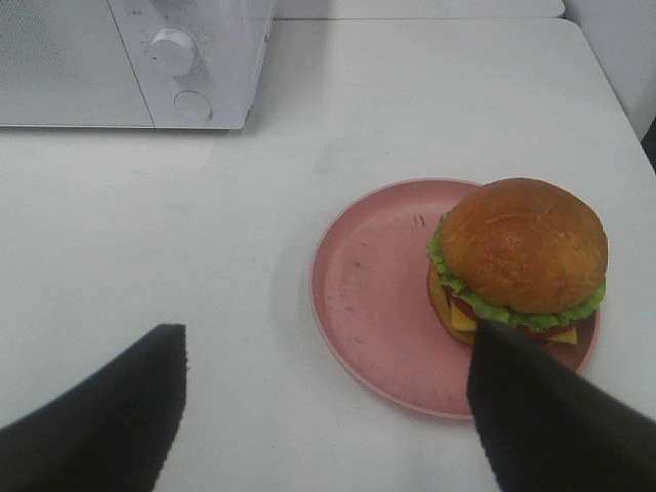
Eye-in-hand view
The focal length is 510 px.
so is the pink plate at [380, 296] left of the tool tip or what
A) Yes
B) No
B) No
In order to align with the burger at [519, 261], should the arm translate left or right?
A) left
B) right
B) right
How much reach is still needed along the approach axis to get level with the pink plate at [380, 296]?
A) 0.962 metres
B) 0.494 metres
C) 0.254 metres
C) 0.254 metres
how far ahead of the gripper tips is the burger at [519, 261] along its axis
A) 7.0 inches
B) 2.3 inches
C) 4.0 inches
A) 7.0 inches
